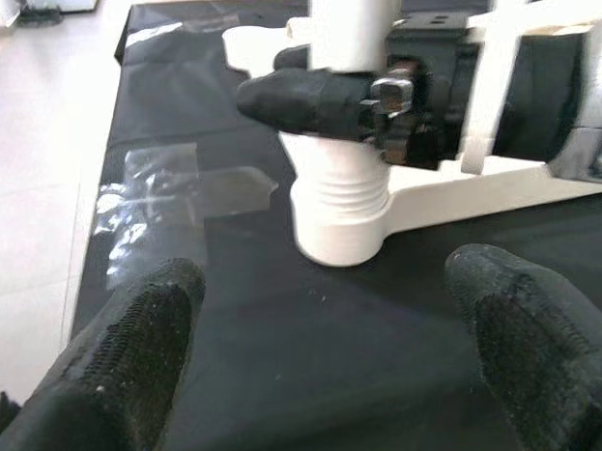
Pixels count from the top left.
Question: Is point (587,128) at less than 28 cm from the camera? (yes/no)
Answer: Yes.

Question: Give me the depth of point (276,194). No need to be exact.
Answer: Close to 27 cm.

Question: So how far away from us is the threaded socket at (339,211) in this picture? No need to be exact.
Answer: I'd say 20 cm.

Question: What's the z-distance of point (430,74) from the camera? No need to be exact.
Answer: It's 14 cm away.

